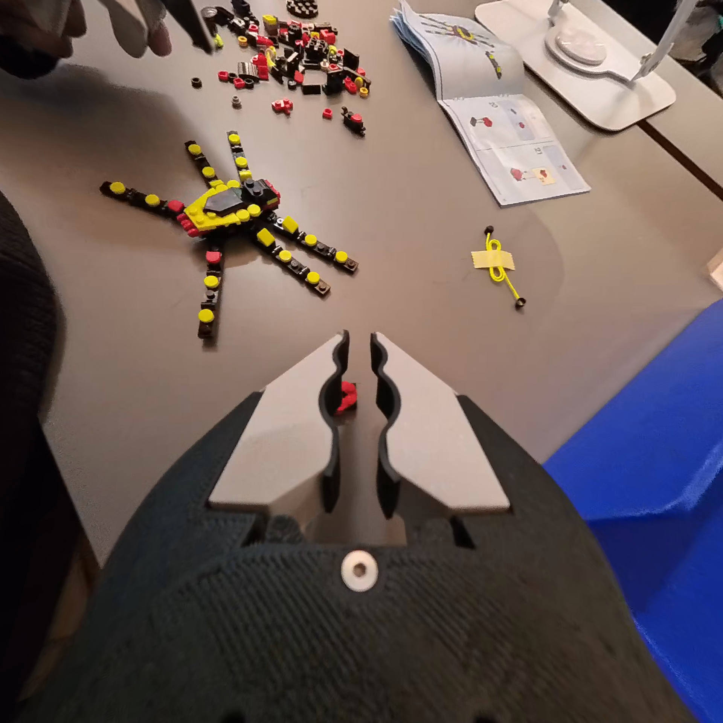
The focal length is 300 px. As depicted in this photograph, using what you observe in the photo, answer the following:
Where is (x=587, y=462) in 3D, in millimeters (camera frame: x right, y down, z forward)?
(109, 49, 147)

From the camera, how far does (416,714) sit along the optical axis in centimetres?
3.7

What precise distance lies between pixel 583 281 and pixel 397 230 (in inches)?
6.18

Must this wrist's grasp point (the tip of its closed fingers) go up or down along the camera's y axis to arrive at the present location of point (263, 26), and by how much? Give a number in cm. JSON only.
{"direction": "up", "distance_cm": 30.7}

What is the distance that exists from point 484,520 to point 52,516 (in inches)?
7.90

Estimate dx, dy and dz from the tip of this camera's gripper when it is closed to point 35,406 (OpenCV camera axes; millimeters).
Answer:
(-169, 38, 4)

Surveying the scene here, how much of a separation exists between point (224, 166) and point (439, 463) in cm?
26.0

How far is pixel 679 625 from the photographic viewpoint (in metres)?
0.168

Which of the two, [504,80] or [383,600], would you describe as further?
[504,80]

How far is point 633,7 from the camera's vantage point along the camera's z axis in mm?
1291

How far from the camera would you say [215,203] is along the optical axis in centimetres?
18.8

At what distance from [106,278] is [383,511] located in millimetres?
213

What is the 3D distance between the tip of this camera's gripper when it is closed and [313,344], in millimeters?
50

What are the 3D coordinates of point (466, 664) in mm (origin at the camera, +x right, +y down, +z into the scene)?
(14, 41, 41)

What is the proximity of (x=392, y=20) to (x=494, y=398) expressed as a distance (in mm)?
413

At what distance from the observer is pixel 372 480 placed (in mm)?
170

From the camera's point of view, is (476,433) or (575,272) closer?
(476,433)

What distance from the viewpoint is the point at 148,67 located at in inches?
9.78

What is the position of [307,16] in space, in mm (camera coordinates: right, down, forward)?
(-54, -345, 304)

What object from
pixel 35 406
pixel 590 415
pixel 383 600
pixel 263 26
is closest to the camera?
pixel 383 600

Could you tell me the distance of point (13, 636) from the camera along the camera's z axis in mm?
138

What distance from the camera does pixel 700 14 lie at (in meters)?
2.073

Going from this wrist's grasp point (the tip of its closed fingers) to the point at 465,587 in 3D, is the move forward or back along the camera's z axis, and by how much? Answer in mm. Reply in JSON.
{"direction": "back", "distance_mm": 105}

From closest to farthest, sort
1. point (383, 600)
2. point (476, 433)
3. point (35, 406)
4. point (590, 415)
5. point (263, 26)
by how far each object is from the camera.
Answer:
1. point (383, 600)
2. point (476, 433)
3. point (35, 406)
4. point (590, 415)
5. point (263, 26)

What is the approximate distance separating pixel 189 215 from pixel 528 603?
229 mm

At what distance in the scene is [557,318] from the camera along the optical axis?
9.00 inches

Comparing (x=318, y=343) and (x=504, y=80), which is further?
(x=504, y=80)
